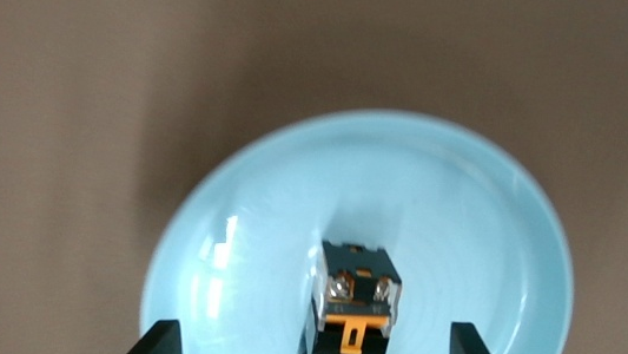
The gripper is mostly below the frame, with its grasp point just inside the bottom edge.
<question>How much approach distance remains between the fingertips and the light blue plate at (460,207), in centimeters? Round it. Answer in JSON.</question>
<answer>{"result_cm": 3}</answer>
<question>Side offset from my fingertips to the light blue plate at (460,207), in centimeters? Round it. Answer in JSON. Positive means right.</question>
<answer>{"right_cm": 6}</answer>
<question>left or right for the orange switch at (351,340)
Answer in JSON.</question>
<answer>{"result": "right"}</answer>
